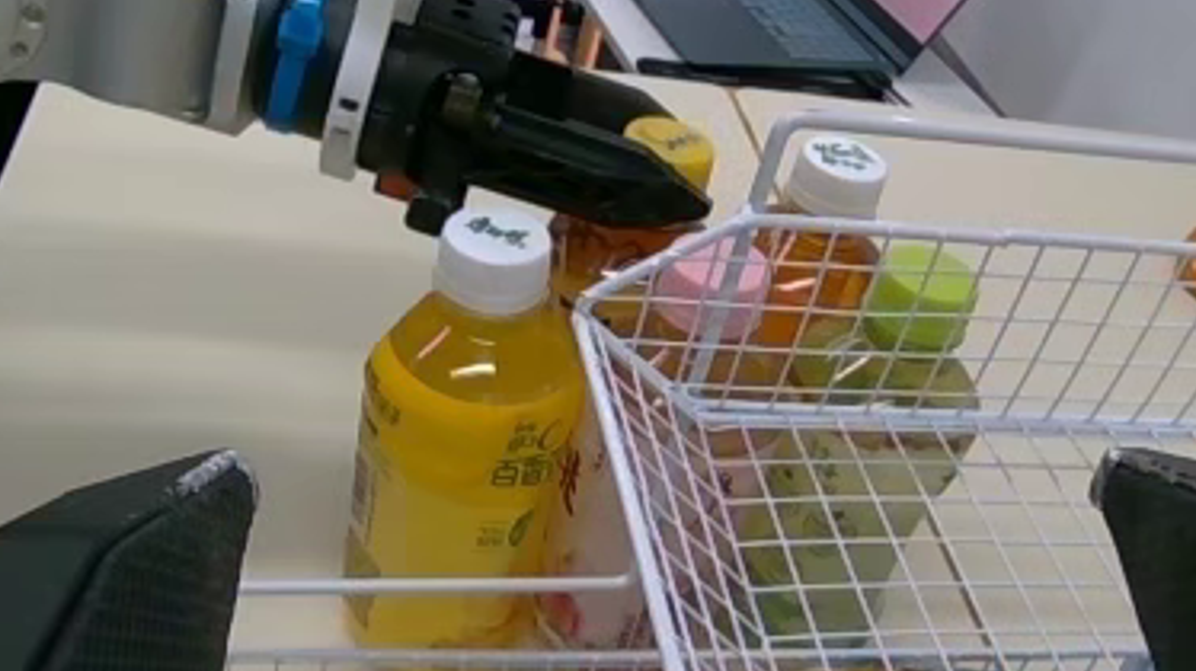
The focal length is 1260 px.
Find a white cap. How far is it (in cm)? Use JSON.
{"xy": [497, 254], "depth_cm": 31.0}
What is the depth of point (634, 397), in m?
0.259
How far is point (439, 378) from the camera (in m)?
0.318
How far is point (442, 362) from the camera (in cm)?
31.8
